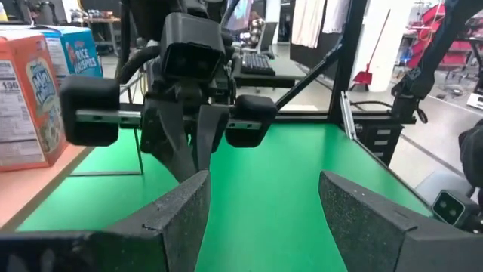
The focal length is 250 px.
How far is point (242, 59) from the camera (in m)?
1.263
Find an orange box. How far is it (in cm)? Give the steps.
Pixel: (32, 137)
Opposite edges: (33, 31), (33, 167)
Apparent size = 167 − 31 = 136 px
Actual size ≈ 13.3 cm
Distance = focal length × actual size ÷ apparent size = 250 × 13.3 ÷ 136 = 24.4 cm
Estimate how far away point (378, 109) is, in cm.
92.0
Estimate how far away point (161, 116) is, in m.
0.191
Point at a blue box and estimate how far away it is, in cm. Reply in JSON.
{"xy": [69, 40], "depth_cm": 28.5}
